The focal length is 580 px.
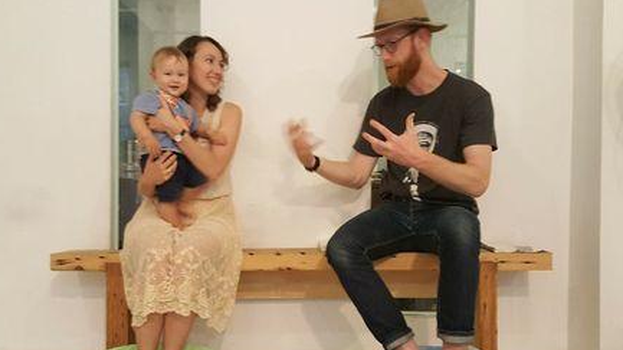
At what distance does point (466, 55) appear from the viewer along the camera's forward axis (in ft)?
8.56

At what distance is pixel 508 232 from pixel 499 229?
0.04 meters

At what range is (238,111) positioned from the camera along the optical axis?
2.41 m

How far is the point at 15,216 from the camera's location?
2.57m

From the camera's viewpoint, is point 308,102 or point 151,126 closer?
point 151,126

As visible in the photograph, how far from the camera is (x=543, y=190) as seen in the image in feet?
8.36

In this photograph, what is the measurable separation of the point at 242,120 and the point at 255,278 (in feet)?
2.28

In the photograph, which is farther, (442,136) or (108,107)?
(108,107)

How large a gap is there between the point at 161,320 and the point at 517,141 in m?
1.66

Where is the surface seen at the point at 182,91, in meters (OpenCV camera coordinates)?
(-0.50, -0.32, 2.24)

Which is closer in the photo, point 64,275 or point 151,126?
point 151,126

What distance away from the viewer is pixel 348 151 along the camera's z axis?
2572 millimetres

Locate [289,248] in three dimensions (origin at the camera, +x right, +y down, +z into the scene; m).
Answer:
(-0.09, 0.32, 2.52)

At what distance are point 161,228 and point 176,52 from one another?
0.66m

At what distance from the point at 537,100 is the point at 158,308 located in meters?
1.81

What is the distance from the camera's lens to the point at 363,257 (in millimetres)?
2056

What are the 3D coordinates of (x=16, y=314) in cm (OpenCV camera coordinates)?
(-130, 62, 256)

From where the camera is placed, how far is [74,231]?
8.42ft

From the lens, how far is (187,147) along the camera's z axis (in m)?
2.13

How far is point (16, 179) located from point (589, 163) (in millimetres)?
2459

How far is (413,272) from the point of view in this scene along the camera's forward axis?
2481mm
